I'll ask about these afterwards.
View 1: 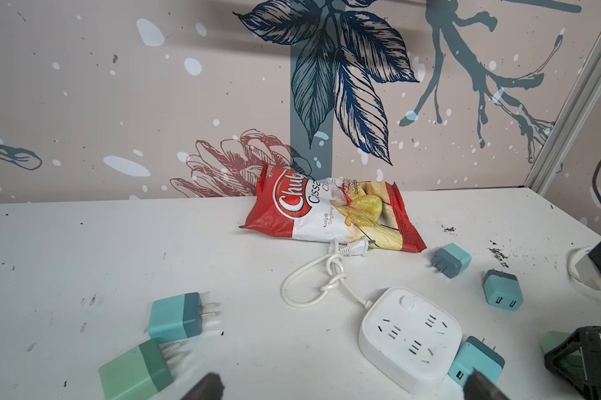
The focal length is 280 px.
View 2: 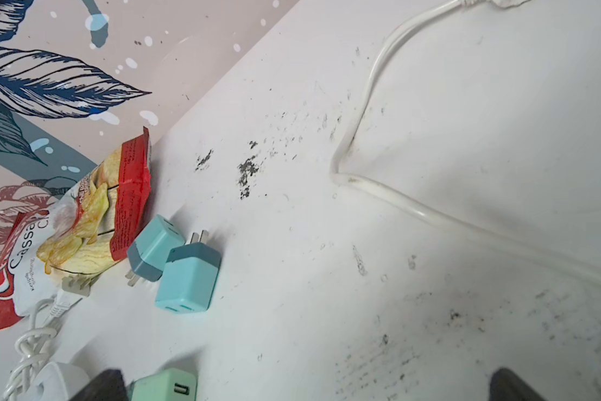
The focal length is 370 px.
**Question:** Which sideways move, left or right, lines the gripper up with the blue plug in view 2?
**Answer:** left

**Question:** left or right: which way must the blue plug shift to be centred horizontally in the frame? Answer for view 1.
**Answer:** left

